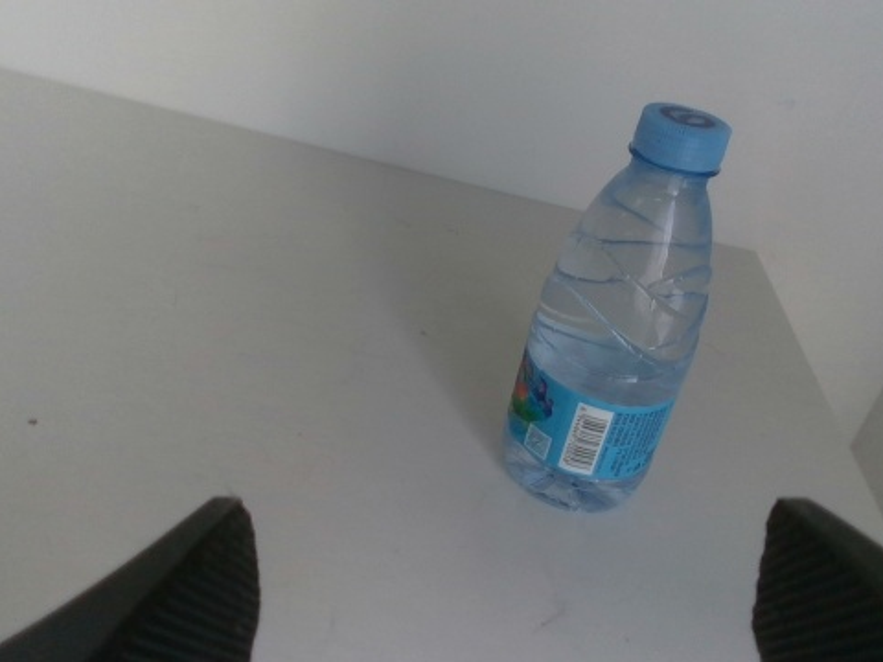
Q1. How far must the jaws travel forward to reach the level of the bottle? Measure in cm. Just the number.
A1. 17.8

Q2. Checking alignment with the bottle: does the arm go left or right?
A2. right

